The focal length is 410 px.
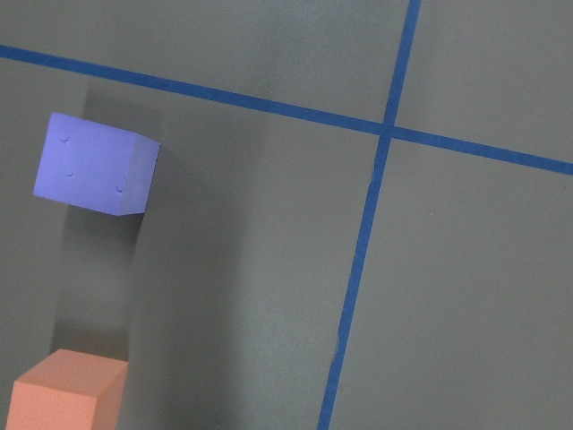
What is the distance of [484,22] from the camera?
35.1 centimetres

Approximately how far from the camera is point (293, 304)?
359 mm

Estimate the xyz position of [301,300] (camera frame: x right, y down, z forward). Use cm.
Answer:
(1.3, 7.6, 35.9)

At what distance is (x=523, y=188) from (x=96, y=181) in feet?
1.14

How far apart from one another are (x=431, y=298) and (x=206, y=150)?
0.767 feet

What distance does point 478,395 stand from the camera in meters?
0.37

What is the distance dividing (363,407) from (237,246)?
0.18 m

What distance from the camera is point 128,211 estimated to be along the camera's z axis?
31.0 cm

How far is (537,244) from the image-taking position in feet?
1.19

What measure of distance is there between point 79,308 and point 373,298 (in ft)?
0.84

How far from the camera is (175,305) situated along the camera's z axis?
14.06 inches

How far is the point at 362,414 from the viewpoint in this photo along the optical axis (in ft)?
1.20

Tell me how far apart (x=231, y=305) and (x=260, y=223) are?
0.07 metres

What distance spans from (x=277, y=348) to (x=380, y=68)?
0.841 ft

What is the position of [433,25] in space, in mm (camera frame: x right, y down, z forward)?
(125, -159, 350)

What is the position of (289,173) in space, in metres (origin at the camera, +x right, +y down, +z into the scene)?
(0.003, -0.034, 0.353)

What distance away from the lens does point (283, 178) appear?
354 millimetres

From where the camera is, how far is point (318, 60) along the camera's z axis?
34.9 centimetres
